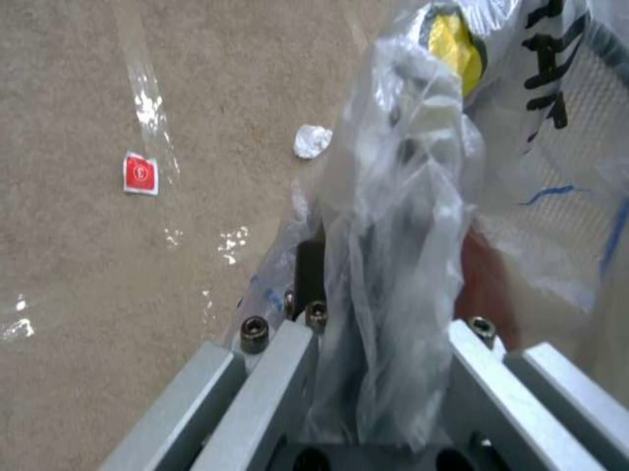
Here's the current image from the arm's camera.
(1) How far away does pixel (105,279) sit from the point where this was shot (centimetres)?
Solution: Close to 42.8 centimetres.
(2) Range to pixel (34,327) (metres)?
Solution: Estimated at 0.382 metres.
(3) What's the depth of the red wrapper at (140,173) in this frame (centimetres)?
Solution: About 49.0 centimetres from the camera.
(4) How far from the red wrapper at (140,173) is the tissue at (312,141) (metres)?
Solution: Best guess: 0.311 metres.
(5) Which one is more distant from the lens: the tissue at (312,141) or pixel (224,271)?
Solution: The tissue at (312,141).
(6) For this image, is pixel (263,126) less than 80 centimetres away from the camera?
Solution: Yes
